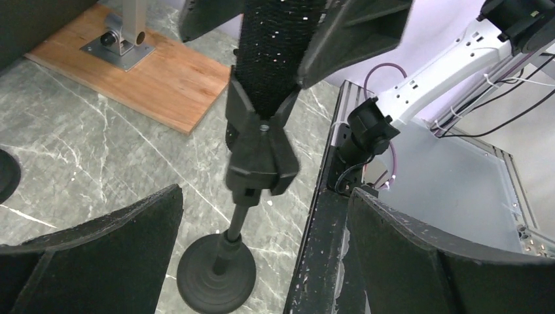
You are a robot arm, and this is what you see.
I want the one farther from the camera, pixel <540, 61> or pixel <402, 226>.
pixel <540, 61>
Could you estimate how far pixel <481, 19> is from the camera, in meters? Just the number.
0.410
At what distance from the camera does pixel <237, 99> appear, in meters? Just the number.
0.171
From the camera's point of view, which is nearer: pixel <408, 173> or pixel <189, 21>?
pixel <189, 21>
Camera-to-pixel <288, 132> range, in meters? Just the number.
0.614
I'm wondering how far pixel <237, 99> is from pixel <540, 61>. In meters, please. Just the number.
0.777
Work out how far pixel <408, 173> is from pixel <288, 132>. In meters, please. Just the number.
0.303
